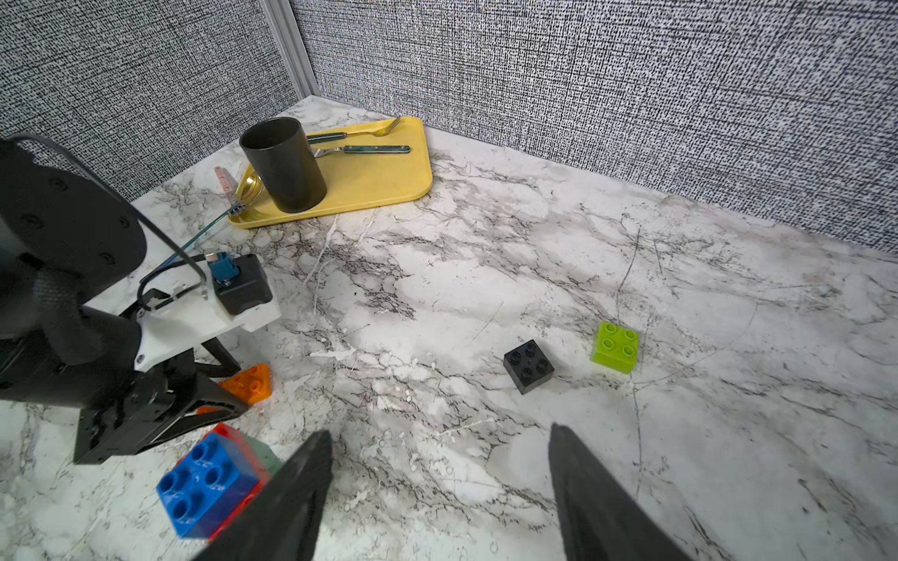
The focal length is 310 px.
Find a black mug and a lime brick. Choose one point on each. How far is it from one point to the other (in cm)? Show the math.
Black mug: at (276, 147), depth ≈ 39.7 cm
Lime brick: at (615, 349), depth ≈ 27.7 cm
Gap across the image ≈ 41.9 cm
Depth gap = 39.7 - 27.7 = 12.0 cm
Distance = √(gap across the image² + depth gap²) = √(41.9² + 12.0²) = 43.6 cm
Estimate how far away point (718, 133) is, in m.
0.37
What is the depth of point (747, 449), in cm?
24.0
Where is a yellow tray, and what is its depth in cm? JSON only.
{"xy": [366, 180], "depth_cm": 49.9}
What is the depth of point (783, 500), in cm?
22.1
